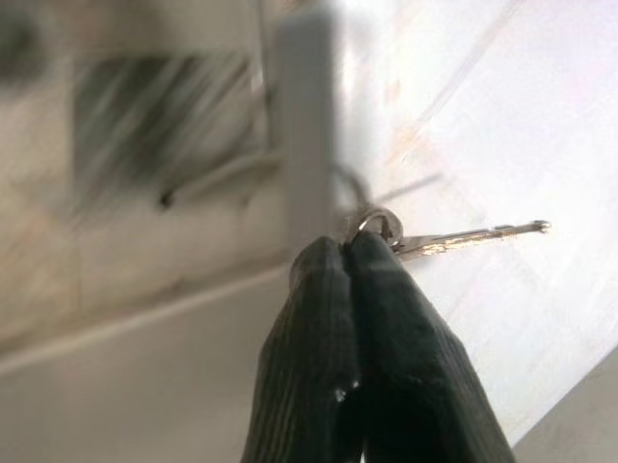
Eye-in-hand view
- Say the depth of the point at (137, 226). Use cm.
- 86.0 cm
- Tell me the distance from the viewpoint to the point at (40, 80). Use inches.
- 29.5 in
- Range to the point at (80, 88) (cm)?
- 76.8 cm
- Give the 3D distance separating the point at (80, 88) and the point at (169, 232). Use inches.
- 13.5 in
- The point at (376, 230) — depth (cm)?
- 10.8 cm
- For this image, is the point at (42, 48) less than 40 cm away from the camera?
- nope
